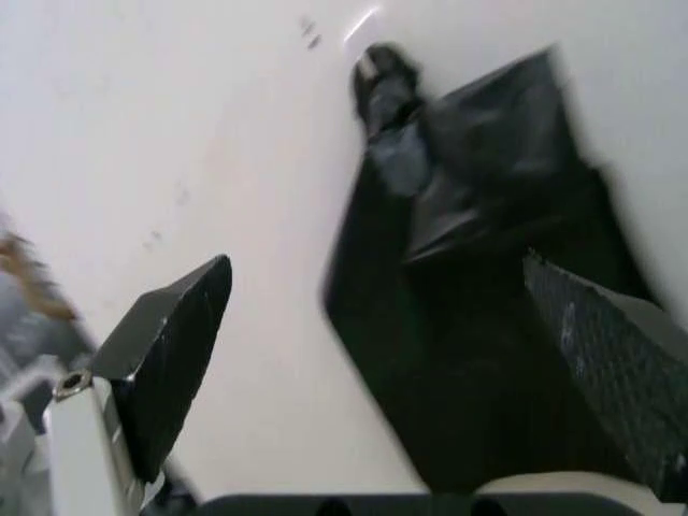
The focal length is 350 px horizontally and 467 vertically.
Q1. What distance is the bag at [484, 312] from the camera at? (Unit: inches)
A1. 13.9

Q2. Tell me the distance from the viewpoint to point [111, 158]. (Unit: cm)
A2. 57.2

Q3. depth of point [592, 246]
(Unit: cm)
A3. 28.5

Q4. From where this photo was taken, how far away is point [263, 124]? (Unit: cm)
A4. 45.7

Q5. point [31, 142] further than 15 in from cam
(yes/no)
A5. Yes

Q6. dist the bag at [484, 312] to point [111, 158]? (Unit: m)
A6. 0.594

